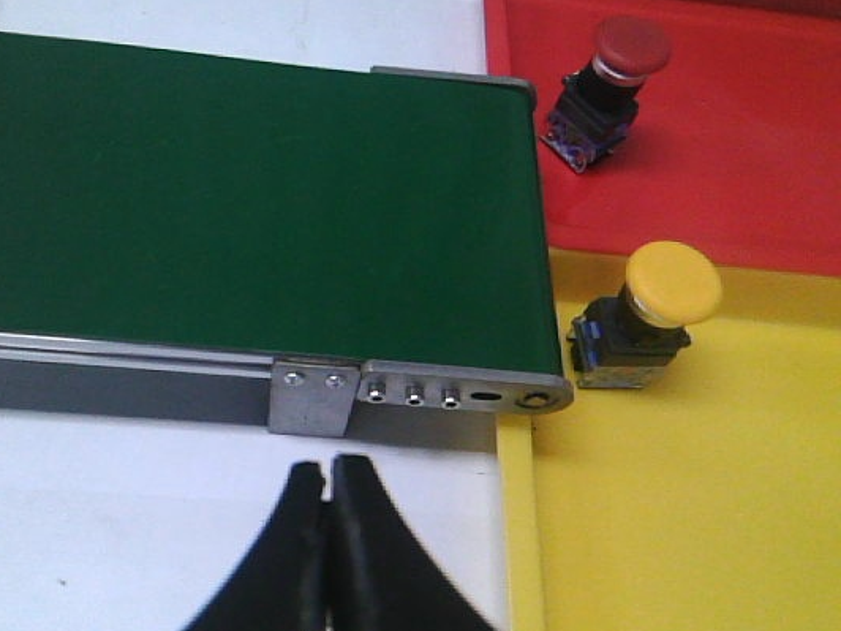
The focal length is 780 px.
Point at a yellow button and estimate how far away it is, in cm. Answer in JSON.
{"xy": [674, 282], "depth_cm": 30.6}
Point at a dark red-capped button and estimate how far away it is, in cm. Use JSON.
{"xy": [631, 45], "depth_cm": 37.4}
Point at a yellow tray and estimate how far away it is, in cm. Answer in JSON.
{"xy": [677, 582], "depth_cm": 32.2}
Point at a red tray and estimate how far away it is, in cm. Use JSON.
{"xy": [726, 168], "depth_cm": 44.6}
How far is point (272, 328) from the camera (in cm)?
28.8
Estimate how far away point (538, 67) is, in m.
0.474
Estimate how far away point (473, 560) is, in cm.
32.0
